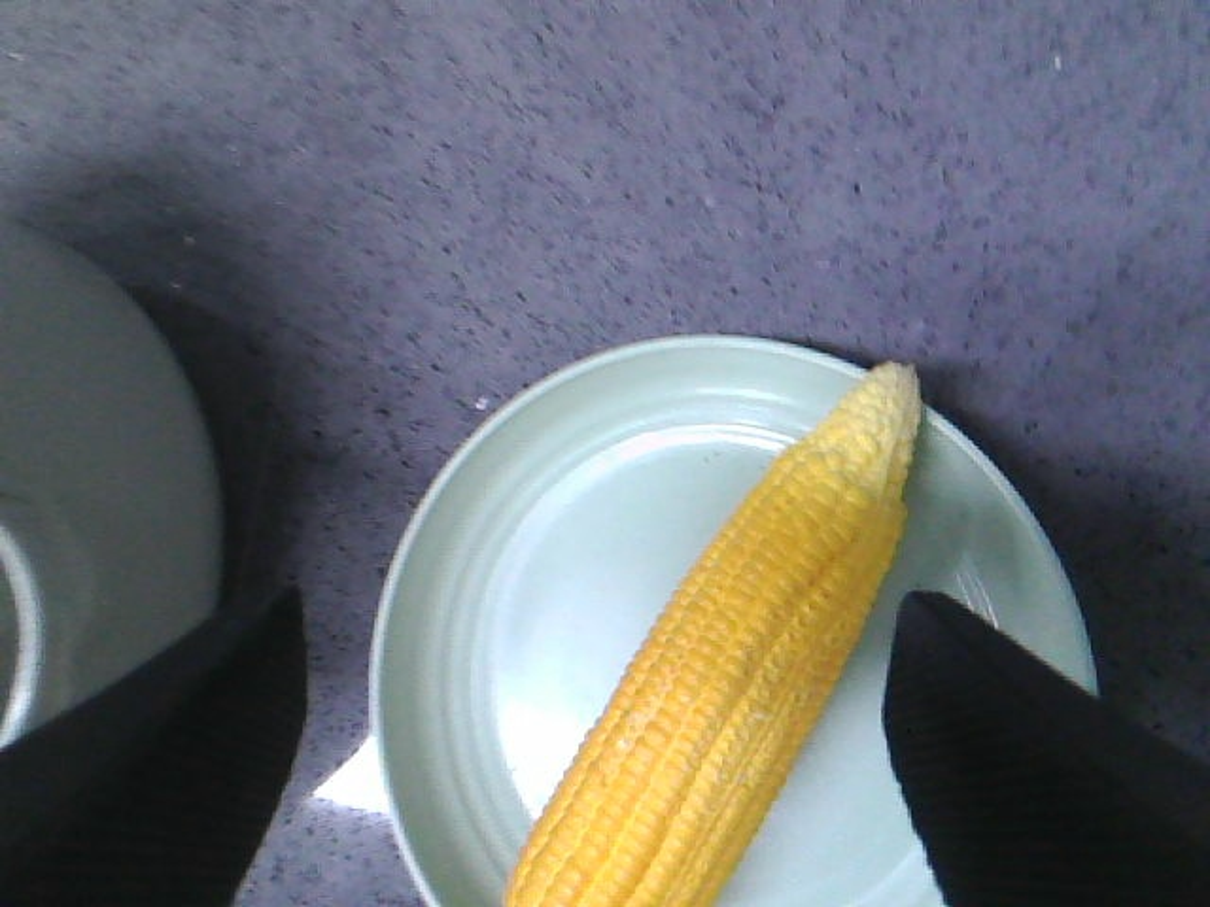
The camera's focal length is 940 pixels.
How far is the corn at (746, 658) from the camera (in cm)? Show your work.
True size ≈ 4.3 cm
Endpoints: (664, 611), (824, 704)
Size in pixels = √((824 − 664)² + (704 − 611)²) = 185 px
Depth = focal length × true size / size in pixels = 940 × 4.3 / 185 = 21.8 cm
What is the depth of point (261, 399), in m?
0.34
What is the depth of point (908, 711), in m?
0.12
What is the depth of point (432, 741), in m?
0.28
